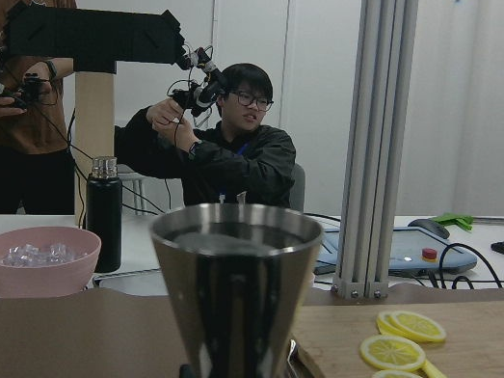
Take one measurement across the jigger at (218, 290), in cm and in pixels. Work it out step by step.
Real span: about 6.4 cm
Endpoints: (168, 290), (305, 290)
Apparent span = 305 - 168 = 137 px
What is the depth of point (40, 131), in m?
1.50
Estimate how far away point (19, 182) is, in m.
1.51
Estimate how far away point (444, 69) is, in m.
2.43
